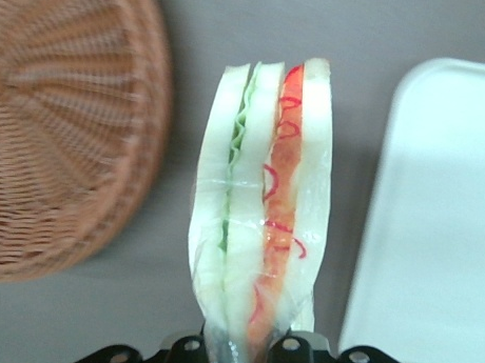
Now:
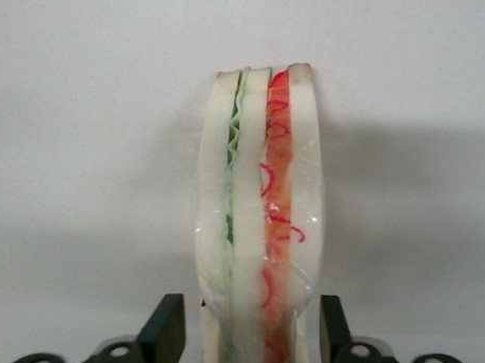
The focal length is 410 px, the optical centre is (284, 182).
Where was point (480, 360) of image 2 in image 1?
out of view
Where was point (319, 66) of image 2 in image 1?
out of view
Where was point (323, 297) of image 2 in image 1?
on the gripper
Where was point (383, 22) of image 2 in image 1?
out of view
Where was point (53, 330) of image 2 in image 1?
[423, 330]
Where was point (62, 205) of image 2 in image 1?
[466, 244]
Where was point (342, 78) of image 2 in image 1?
out of view
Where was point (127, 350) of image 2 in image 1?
on the gripper
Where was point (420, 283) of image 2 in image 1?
out of view
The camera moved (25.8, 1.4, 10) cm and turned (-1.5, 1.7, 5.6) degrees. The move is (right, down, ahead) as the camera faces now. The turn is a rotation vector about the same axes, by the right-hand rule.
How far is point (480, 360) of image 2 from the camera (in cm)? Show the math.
In image 1: out of view, so can't triangulate
Estimated depth ≈ 24.8 cm
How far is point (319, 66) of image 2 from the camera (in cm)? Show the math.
In image 1: out of view, so can't triangulate
Estimated depth ≈ 19.9 cm
